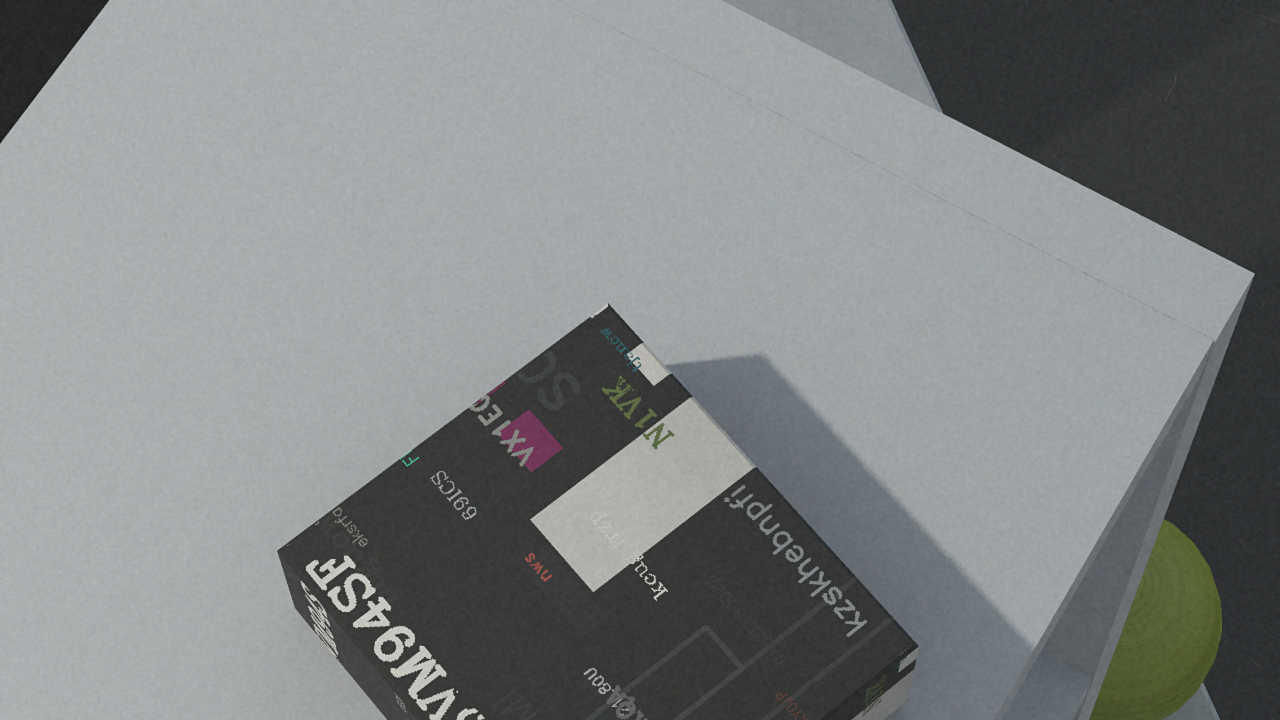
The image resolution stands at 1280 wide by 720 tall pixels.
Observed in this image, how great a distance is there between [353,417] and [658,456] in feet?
0.237

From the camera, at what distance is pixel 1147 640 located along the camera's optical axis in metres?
1.026

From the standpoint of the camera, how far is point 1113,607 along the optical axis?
31.52 inches

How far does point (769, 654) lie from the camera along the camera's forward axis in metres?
0.595

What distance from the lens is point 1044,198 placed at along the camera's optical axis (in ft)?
2.193

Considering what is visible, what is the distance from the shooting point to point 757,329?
2.158 feet

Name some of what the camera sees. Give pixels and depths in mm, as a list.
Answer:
- box (591, 564): 603 mm

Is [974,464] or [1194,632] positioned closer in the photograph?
[974,464]

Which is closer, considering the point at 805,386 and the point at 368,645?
the point at 368,645

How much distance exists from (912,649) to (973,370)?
0.078 m

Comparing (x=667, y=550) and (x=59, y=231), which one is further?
(x=59, y=231)

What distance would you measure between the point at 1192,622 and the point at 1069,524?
0.406 metres

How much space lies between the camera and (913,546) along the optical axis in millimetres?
639

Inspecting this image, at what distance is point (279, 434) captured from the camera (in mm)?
650

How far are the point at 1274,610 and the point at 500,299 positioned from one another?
1142mm

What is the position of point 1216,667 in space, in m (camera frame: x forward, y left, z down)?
(1.723, -0.301, 0.161)

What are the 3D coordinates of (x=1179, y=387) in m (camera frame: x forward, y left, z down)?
(0.652, -0.107, 0.005)

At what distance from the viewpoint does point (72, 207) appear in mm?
671
